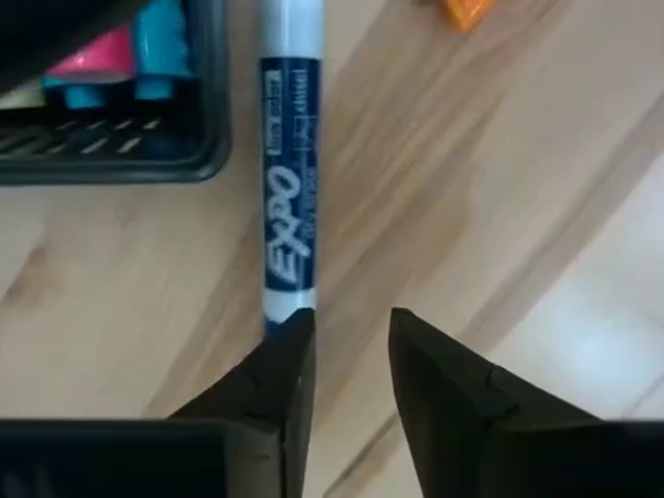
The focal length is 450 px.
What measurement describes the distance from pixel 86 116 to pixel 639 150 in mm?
172

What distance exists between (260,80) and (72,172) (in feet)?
0.182

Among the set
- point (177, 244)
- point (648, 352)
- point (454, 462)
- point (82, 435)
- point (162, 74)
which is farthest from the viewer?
point (648, 352)

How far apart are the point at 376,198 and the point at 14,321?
0.121 meters

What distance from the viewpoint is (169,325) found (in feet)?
0.476

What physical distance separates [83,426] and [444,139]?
0.434 ft

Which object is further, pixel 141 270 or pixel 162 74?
pixel 141 270

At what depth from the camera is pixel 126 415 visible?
0.151 meters

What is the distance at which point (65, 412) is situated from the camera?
0.482ft

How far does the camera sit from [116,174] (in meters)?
0.083

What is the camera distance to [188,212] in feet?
0.448

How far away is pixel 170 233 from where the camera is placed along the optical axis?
0.137m

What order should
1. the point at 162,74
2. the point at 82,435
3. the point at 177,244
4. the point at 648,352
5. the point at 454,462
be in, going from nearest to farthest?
the point at 82,435
the point at 454,462
the point at 162,74
the point at 177,244
the point at 648,352

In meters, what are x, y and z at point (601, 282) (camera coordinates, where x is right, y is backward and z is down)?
(0.100, -0.169, 0.013)

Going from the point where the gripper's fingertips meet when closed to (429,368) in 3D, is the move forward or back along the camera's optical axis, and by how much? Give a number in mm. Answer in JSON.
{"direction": "back", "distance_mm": 30}

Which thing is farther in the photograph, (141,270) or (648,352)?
(648,352)

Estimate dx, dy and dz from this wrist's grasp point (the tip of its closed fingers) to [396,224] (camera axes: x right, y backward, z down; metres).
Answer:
(0.015, -0.039, -0.028)

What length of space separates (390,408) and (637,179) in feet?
0.393

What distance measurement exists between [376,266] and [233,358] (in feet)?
0.192

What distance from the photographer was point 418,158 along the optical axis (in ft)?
0.473

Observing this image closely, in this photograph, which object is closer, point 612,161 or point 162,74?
point 162,74

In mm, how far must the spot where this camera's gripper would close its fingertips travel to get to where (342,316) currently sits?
45

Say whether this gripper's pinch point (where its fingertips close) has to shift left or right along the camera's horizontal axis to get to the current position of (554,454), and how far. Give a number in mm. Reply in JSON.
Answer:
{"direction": "right", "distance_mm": 17}

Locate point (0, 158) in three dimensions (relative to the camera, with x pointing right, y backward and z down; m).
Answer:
(-0.063, -0.082, -0.017)

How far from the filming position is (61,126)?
97mm

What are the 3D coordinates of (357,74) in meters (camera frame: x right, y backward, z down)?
(0.008, -0.134, -0.052)

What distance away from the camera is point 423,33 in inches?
5.29
